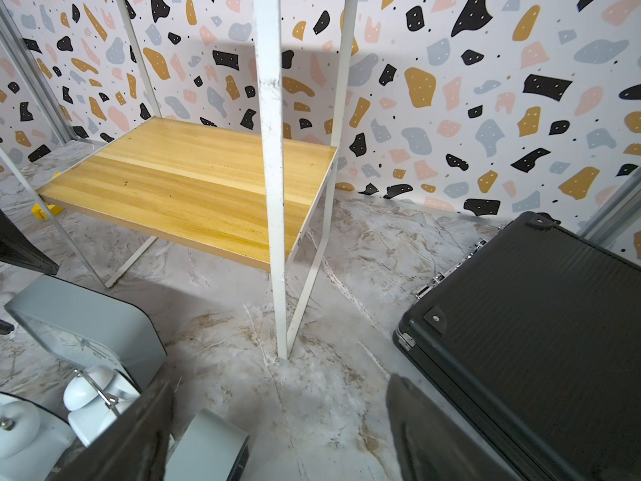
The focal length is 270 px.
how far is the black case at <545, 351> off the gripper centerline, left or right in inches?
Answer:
right 10.1
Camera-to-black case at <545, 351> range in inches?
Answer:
10.4
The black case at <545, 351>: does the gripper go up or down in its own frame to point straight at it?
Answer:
down
